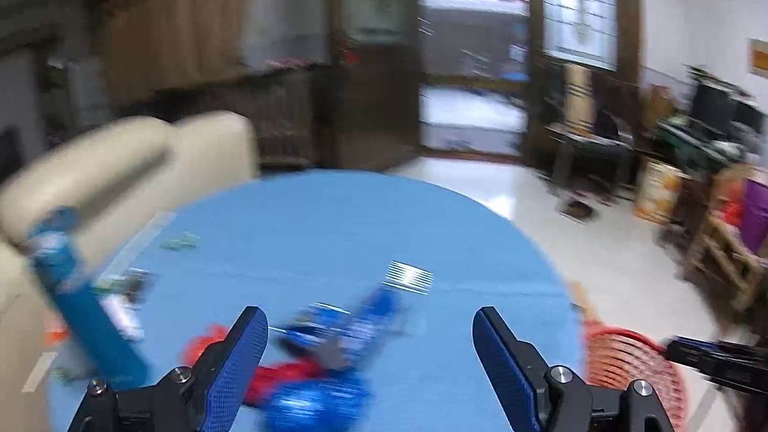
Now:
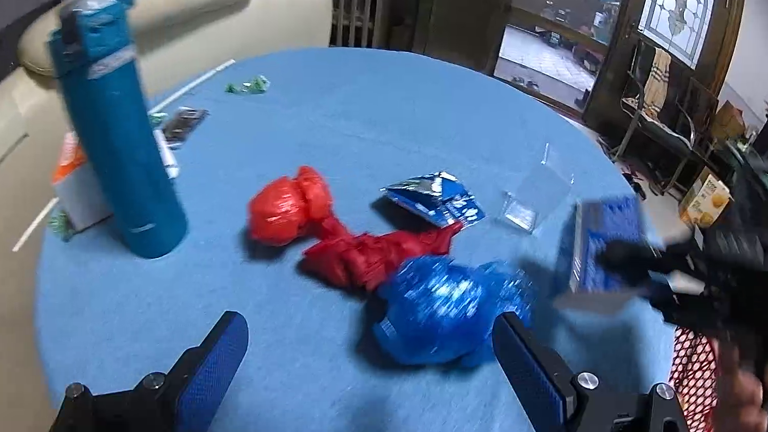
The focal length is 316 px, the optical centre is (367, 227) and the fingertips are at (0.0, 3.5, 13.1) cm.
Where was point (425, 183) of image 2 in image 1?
[310, 319]
